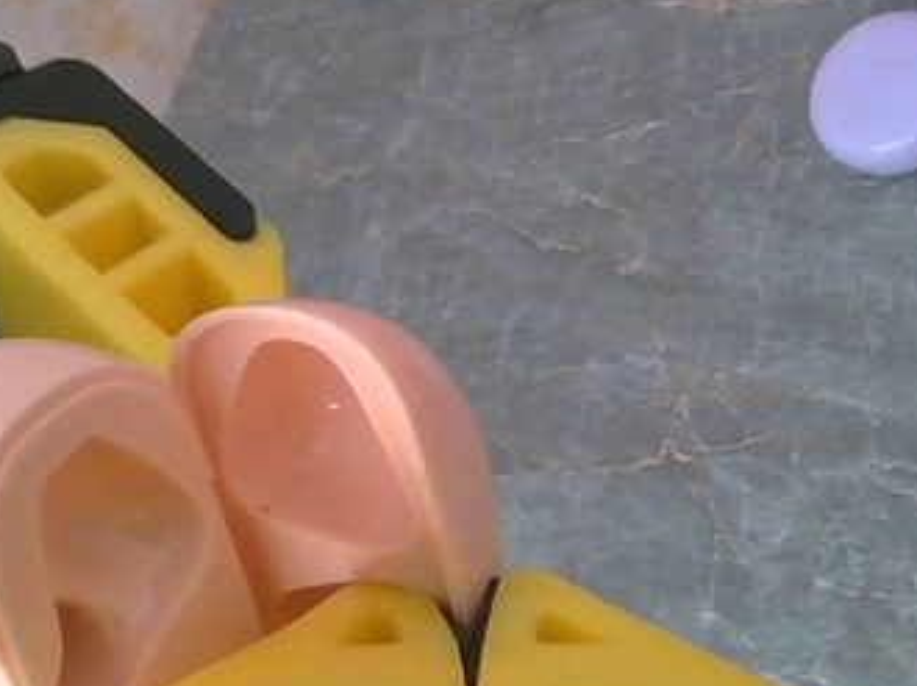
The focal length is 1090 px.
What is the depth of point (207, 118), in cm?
64.3
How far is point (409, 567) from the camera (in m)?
0.082
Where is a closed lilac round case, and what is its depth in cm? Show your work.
Pixel: (893, 95)
Opposite edges: (896, 12), (896, 176)
Span in the image = 176 - 12 = 164 px
True span ≈ 4.9 cm
Depth = focal length · true span / span in the image = 1090 · 4.9 / 164 = 32.6 cm
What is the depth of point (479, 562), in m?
0.084
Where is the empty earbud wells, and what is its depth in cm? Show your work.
Pixel: (112, 548)
Opposite edges: (117, 448), (136, 678)
Span in the image = √((136 - 117)² + (678 - 448)²) = 231 px
True span ≈ 1.6 cm
Depth = focal length · true span / span in the image = 1090 · 1.6 / 231 = 7.5 cm
